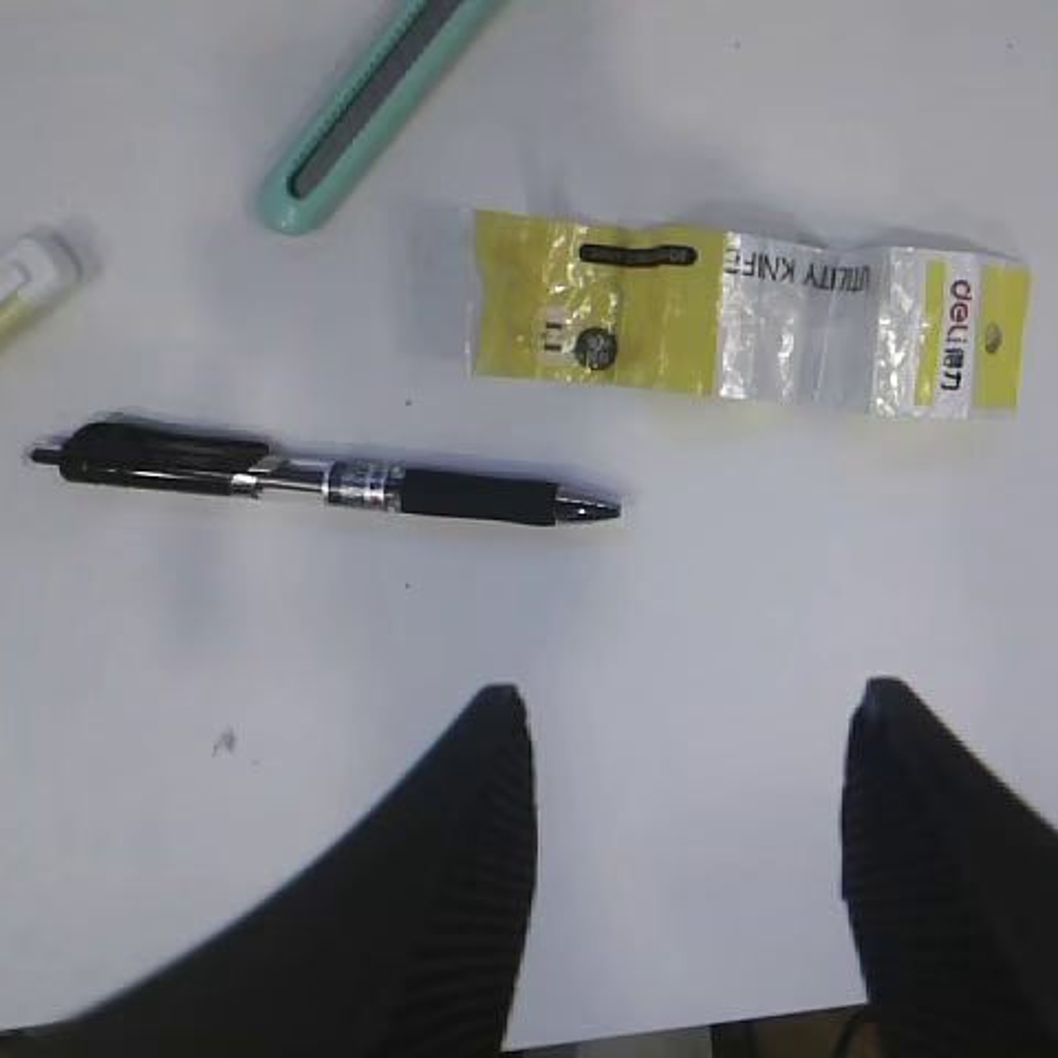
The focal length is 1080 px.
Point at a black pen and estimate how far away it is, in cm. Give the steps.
Position in the image: (122, 452)
Edge pixels: (57, 446), (620, 508)
Apparent size = sqrt((620 - 57)^2 + (508 - 446)^2) = 566 px
Real size: about 13.9 cm
Depth = focal length * real size / apparent size = 1080 * 13.9 / 566 = 26.5 cm
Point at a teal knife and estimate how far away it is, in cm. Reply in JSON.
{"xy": [426, 38], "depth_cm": 25.5}
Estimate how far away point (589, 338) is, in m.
0.27
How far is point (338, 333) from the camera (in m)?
0.27
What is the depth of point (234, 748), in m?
0.29
